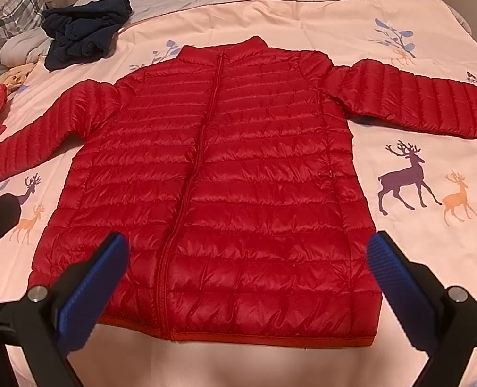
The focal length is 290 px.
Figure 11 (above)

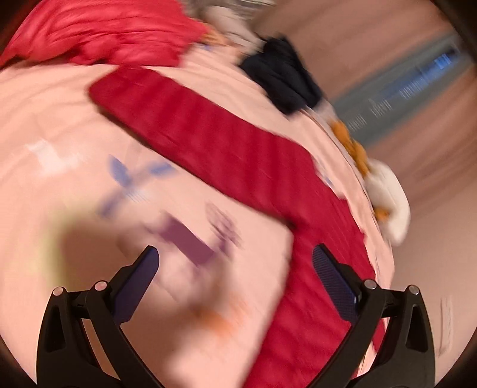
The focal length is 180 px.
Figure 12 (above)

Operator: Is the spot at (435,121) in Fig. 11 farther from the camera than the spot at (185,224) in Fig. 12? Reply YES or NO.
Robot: YES
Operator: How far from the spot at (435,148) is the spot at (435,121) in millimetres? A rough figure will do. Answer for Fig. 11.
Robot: 48 mm
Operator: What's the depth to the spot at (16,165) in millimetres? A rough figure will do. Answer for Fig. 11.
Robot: 451 mm
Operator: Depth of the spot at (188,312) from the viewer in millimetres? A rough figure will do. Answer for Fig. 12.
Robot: 120 mm
